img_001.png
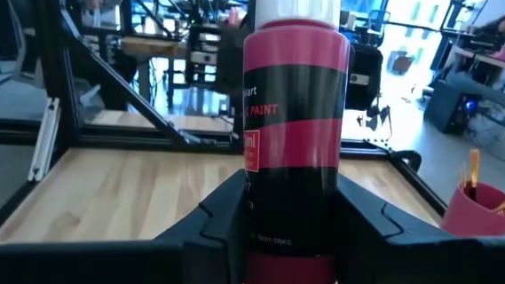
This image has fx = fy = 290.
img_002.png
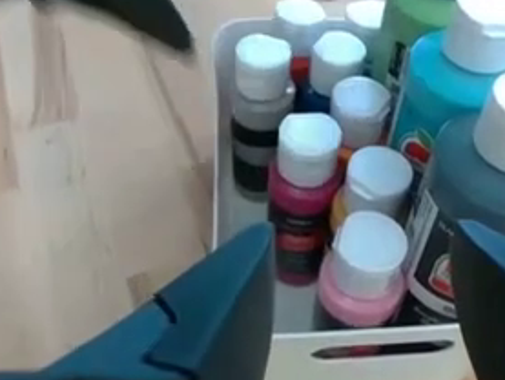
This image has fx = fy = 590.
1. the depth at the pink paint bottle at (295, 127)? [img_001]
About 8.0 centimeters.
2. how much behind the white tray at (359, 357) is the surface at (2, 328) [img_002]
About 6.6 centimeters.
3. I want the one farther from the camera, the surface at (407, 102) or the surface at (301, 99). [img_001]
The surface at (407, 102).
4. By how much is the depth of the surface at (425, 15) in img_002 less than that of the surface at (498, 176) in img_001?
217.7 centimeters.
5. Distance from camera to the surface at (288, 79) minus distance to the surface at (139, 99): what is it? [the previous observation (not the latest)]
About -48.9 centimeters.
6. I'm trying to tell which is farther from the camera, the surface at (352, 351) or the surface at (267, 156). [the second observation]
The surface at (267, 156).
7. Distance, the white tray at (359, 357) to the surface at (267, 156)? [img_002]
About 12.0 centimeters.
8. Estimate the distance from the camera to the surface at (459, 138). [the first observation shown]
About 305.9 centimeters.
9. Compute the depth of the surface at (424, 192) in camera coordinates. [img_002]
About 20.6 centimeters.
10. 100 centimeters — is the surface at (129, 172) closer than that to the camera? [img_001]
Yes.
